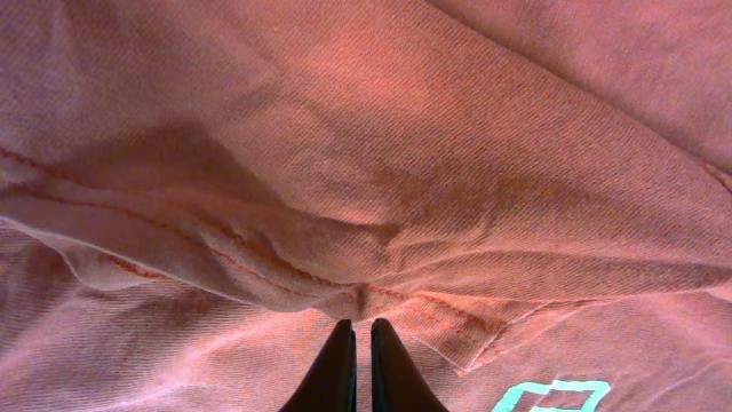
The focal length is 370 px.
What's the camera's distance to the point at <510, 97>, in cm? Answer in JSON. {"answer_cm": 9.1}
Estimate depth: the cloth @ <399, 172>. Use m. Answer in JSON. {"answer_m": 0.094}
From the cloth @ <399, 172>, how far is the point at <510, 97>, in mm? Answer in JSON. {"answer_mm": 33}
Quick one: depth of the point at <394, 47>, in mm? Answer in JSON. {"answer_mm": 86}
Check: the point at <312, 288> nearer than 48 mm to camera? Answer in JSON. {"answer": false}
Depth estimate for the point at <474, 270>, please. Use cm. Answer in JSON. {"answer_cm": 10.2}
